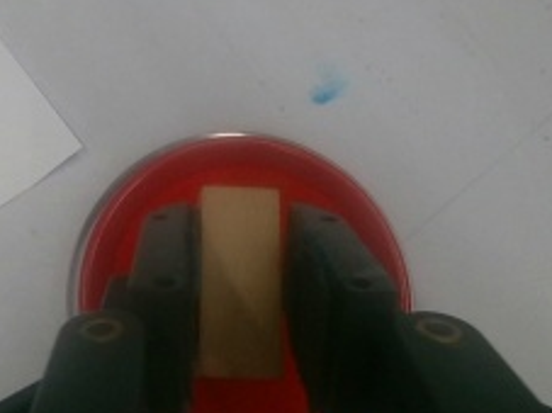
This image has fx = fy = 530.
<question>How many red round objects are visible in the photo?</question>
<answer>One</answer>
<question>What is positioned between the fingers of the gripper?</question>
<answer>A tan rectangular block</answer>
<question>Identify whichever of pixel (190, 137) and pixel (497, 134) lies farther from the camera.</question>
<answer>Pixel (497, 134).</answer>
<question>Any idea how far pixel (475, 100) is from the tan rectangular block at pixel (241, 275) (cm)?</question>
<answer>10.6 centimetres.</answer>
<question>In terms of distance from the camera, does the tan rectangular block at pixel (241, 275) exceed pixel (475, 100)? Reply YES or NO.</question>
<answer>NO.</answer>
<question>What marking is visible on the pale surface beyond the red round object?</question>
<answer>A small blue smudge</answer>
